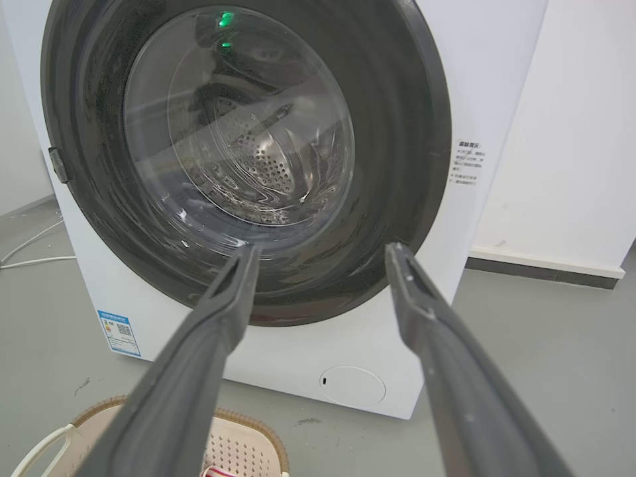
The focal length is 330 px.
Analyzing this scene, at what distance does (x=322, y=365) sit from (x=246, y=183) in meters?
0.325

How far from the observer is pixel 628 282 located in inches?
40.85

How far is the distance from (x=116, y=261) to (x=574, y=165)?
1.095m

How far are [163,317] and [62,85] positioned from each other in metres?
0.382

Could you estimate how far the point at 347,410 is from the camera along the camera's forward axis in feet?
2.049

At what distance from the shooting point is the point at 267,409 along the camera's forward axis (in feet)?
2.034

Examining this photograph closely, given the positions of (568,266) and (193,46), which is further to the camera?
(568,266)

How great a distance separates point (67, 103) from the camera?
0.393 metres

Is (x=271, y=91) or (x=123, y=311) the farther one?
(x=123, y=311)

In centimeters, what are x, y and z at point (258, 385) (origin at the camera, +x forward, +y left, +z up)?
(62.6, 11.5, -28.1)

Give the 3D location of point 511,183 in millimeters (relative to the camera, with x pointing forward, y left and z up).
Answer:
(916, -547, 157)

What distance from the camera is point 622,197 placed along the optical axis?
870 mm

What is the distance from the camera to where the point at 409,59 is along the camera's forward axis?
293 millimetres

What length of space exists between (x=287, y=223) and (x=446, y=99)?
0.256m

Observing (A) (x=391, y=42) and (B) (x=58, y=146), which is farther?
(B) (x=58, y=146)

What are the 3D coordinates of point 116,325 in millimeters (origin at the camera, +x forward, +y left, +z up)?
(624, 389, -168)

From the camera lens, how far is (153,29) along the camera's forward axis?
0.353m

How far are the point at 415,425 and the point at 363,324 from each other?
0.272 metres

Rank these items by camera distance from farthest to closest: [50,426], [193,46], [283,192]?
[50,426], [283,192], [193,46]

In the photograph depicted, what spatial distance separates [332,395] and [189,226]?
0.387 m

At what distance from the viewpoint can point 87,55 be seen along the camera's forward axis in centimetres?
36.6

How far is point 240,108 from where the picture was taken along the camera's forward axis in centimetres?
41.9

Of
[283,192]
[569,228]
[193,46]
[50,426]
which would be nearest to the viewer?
[193,46]
